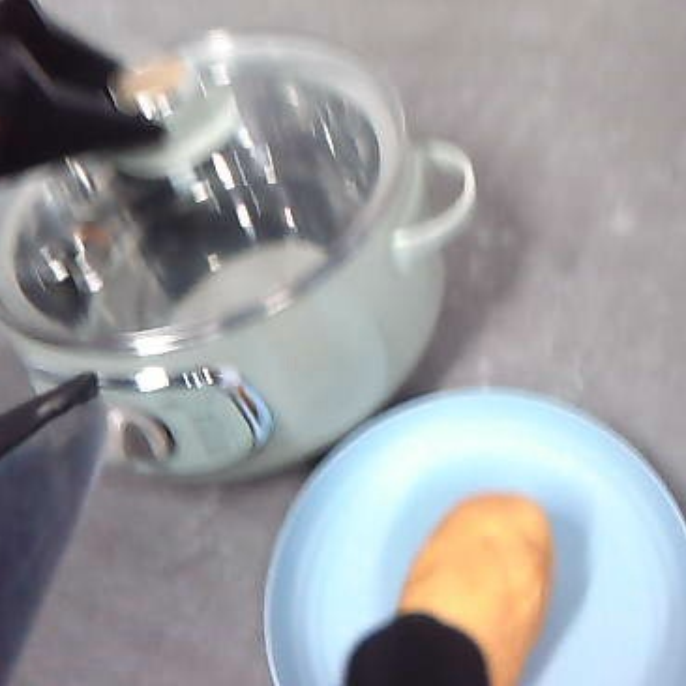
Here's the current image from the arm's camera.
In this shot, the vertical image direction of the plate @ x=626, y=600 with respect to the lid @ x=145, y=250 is down.
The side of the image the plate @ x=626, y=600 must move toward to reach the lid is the left.
